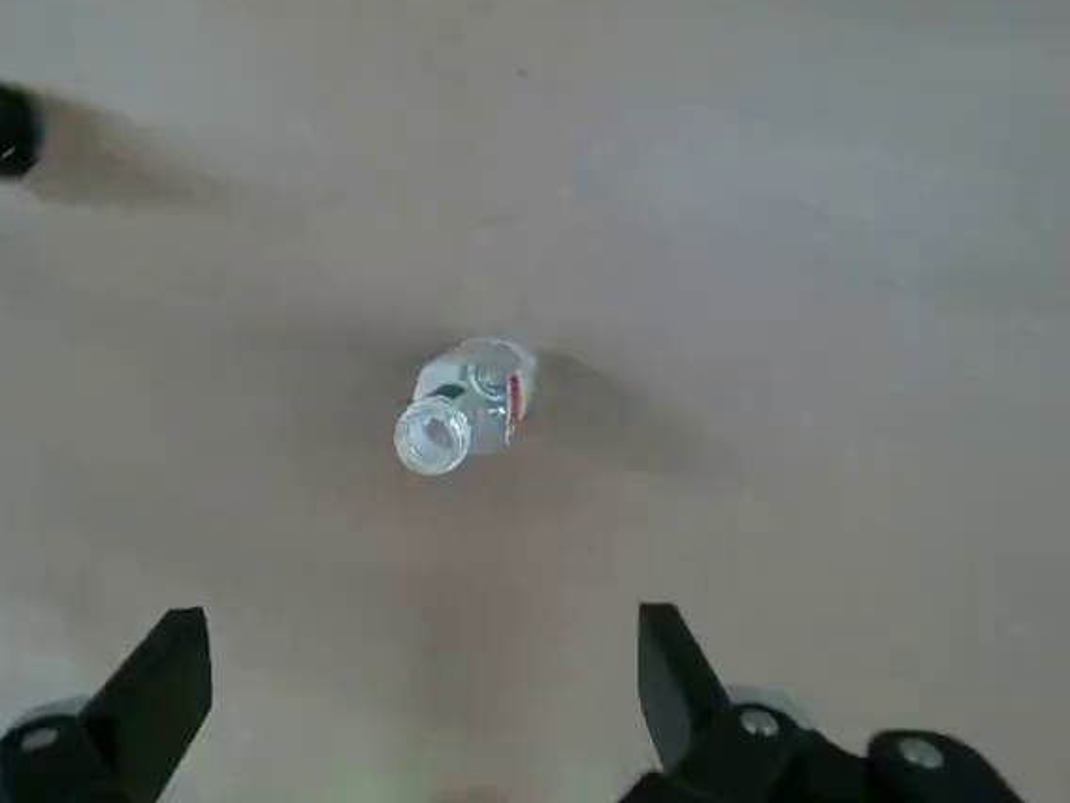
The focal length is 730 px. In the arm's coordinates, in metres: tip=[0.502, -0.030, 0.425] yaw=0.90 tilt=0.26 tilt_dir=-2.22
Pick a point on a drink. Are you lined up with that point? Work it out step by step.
Drink: pixel (462, 406)
Where the gripper would land: (603, 359)
Gap right in the picture ≈ -0.062 m
Gap up in the picture ≈ -0.005 m
Picture right, in the arm's axes = (cos(yaw), sin(yaw)) = (cos(0.90), sin(0.90)) = (0.622, 0.783)
Picture up, in the arm's axes = (-sin(yaw), cos(yaw)) = (-0.783, 0.622)
Move = gap right × picture right + gap up × picture up = -0.062 × (0.622, 0.783) + (-0.005) × (-0.783, 0.622) = (-0.035, -0.052) m
Goal = tip + move = (0.502, -0.030) + (-0.035, -0.052) = (0.467, -0.082) m
Distance to move = √((-0.035)² + (-0.052)²) = 0.063 m
Lined up (within 0.02 m)? 0.063 ≥ 0.02, so no
